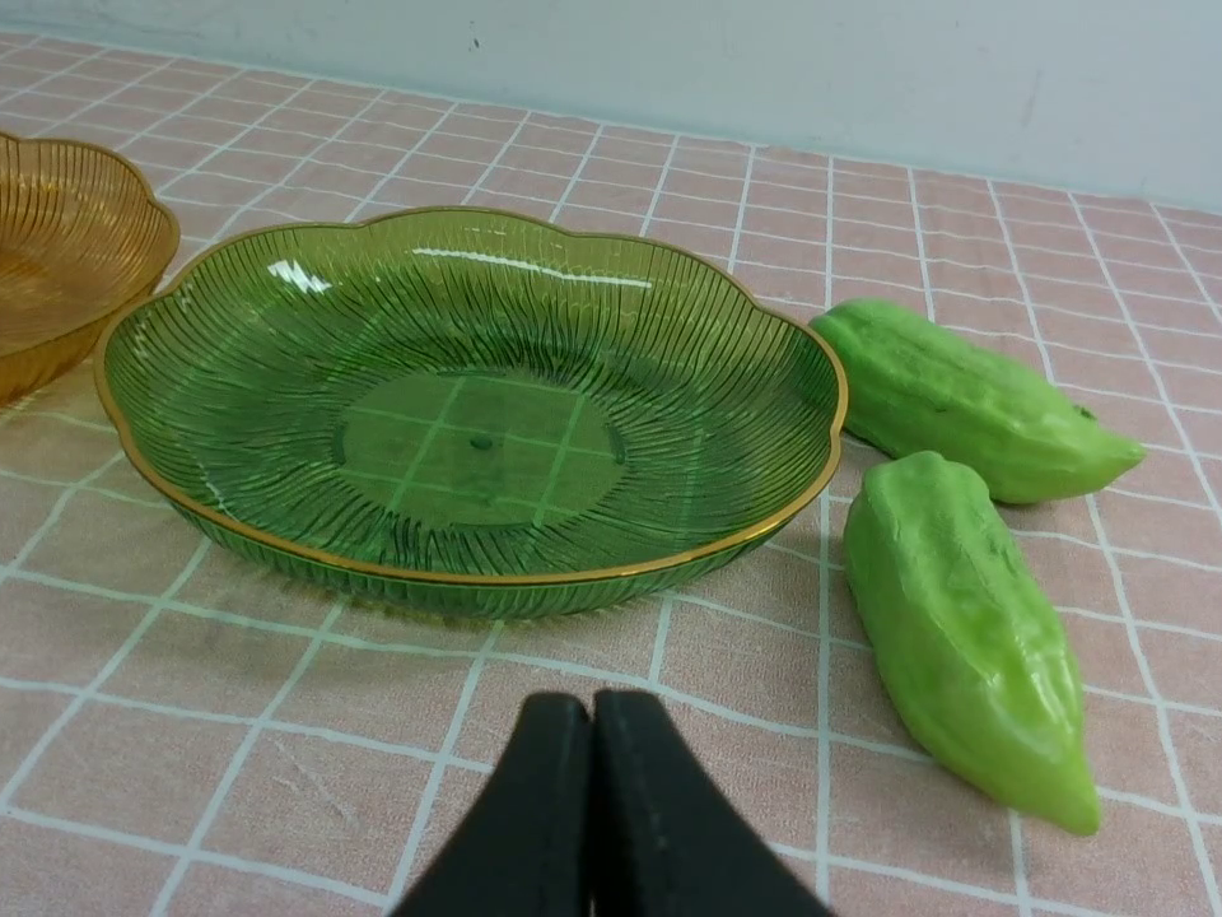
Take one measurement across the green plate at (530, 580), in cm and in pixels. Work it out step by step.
Real size ≈ 23.8 cm
Opposite edges: (102, 344), (828, 483)
Size in pixels = sqrt((828 - 102)^2 + (483 - 344)^2) = 739 px
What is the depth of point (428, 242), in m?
0.482
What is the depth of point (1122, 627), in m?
0.371
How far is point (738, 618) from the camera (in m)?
0.358
